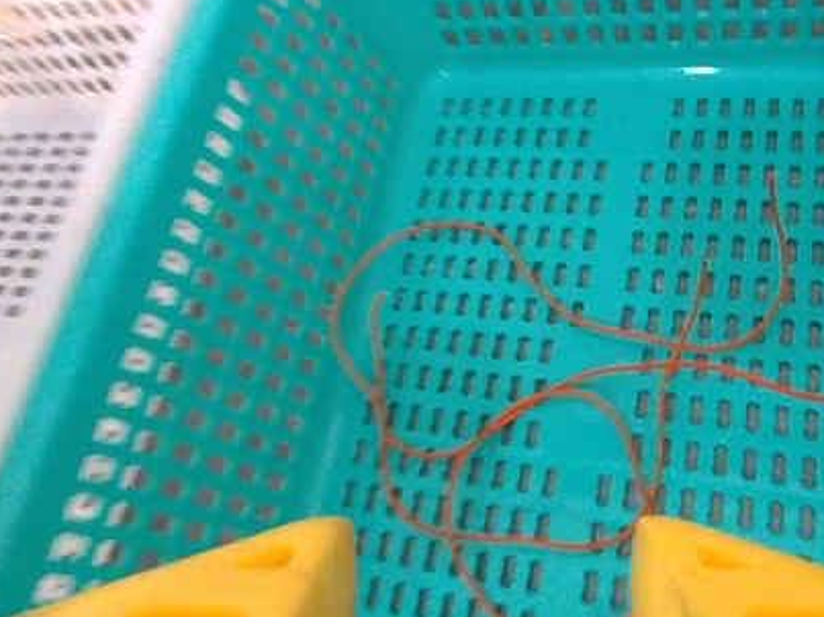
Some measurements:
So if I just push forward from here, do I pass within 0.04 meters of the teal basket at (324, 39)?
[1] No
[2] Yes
[1]
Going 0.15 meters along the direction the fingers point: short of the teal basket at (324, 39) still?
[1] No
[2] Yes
[2]
